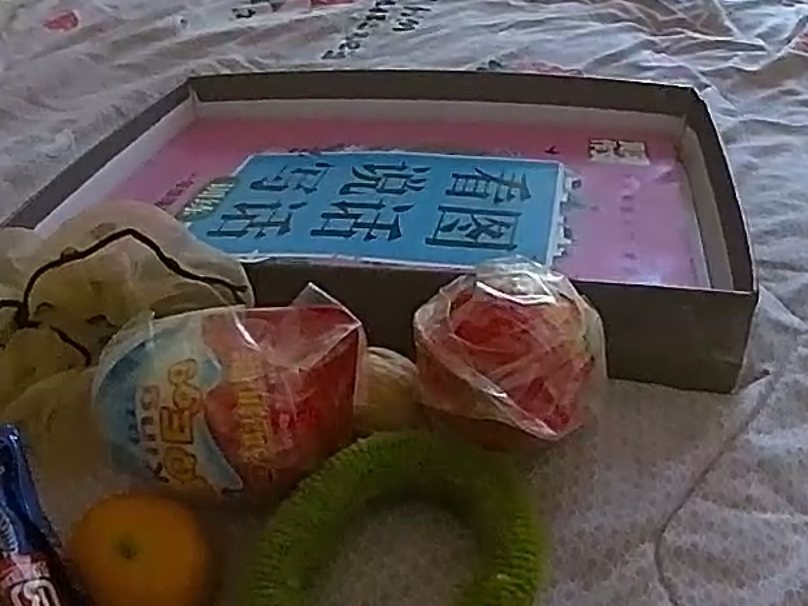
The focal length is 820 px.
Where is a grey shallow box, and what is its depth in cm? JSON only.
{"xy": [688, 339], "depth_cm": 25.8}
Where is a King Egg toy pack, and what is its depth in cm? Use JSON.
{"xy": [228, 406], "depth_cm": 19.7}
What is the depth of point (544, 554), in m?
0.194
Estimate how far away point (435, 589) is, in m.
0.204
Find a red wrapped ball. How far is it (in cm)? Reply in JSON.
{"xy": [508, 353], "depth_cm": 20.2}
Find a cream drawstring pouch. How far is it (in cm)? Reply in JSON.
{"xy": [42, 313], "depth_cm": 24.2}
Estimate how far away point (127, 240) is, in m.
0.247
